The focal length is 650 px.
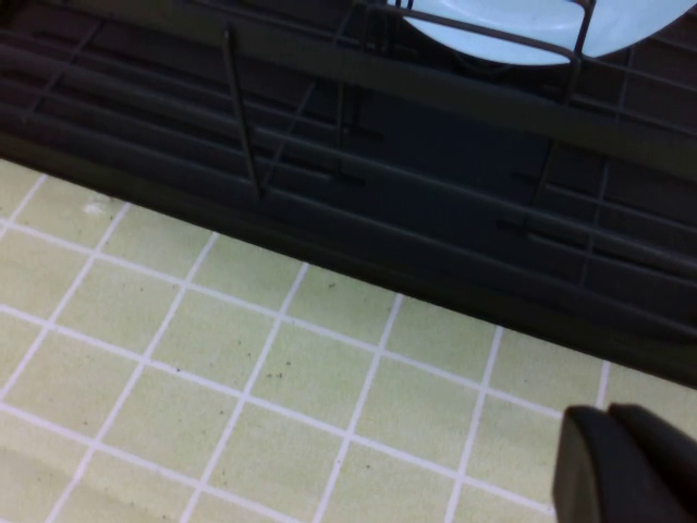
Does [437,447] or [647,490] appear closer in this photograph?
[647,490]

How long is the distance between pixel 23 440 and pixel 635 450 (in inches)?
9.98

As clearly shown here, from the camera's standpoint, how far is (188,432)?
0.280m

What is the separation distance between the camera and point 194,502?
0.875ft

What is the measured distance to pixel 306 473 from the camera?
0.275m

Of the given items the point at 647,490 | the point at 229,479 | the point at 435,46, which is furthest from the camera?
the point at 435,46

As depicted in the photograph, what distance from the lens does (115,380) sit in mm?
289

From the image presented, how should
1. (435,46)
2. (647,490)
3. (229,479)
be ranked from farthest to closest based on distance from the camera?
(435,46), (229,479), (647,490)

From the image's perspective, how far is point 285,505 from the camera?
26.8cm

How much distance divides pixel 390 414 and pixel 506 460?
2.07 inches

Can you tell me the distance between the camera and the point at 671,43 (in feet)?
1.225

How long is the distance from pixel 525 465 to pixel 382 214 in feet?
0.438

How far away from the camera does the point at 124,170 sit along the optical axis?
33.3 centimetres

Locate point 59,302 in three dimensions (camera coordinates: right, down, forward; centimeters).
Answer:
(-12.9, 1.5, 30.5)

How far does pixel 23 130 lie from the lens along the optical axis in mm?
343

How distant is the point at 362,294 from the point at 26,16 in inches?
10.01

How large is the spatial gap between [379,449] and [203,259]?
0.123 meters

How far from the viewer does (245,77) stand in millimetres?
368

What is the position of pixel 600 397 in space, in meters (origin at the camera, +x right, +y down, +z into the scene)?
(0.118, 0.058, 0.298)

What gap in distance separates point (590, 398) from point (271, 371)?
0.144m

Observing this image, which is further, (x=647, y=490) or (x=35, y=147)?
(x=35, y=147)

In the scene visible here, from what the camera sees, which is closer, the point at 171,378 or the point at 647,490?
the point at 647,490

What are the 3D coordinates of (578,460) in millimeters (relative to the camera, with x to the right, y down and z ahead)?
(37, 30, 103)
